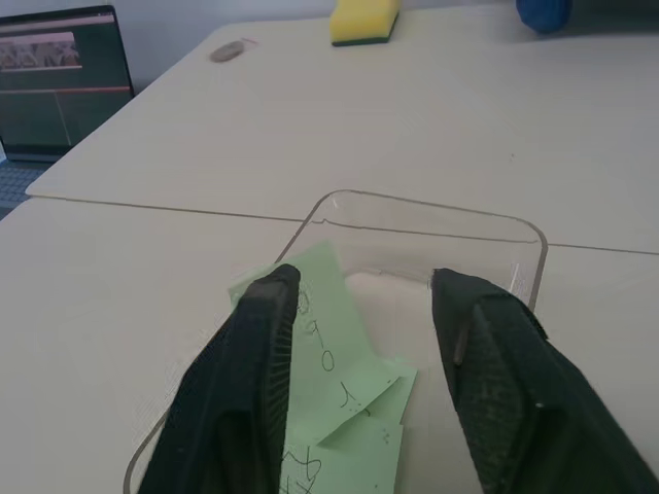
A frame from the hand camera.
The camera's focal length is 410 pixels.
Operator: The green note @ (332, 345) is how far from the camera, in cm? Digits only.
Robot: 20.1
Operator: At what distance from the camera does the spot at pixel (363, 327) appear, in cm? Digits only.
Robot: 21.6
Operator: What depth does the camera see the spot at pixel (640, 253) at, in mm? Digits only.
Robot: 226
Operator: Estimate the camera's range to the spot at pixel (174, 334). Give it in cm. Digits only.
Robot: 24.0
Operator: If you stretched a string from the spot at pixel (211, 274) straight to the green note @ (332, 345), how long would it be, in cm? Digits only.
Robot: 11.2
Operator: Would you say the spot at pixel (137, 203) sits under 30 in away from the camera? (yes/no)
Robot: Yes
